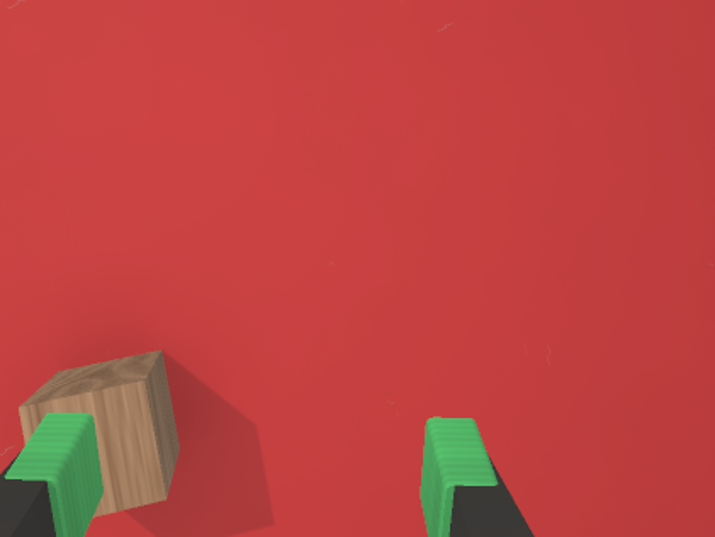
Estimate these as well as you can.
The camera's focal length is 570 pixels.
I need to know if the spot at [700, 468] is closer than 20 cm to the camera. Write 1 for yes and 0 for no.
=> 0
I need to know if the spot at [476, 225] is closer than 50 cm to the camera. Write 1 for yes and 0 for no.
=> 1
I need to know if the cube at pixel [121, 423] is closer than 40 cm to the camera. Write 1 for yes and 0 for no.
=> 1
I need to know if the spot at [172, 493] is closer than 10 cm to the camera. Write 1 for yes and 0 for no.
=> 0
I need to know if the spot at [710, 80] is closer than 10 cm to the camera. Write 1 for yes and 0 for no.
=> 0
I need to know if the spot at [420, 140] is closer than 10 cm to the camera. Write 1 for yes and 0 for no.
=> 0
